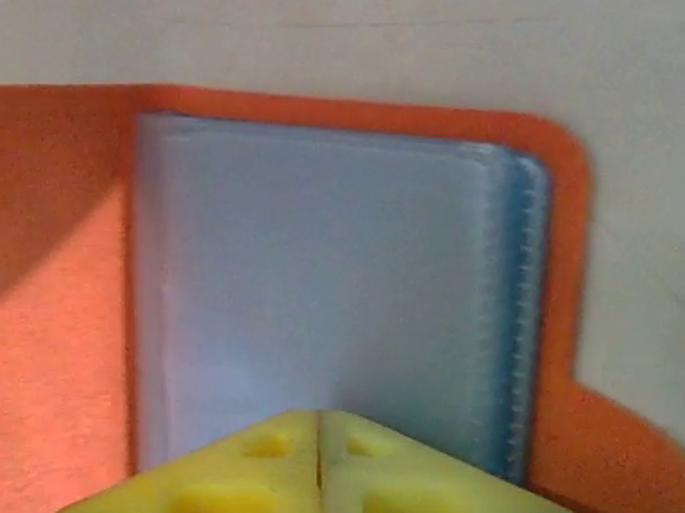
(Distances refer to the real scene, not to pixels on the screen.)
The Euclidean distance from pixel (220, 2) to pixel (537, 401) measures 7cm.
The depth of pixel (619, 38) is 7cm.
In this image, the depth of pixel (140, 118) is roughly 11cm.
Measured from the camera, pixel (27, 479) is 11cm away.
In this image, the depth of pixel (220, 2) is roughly 11cm.
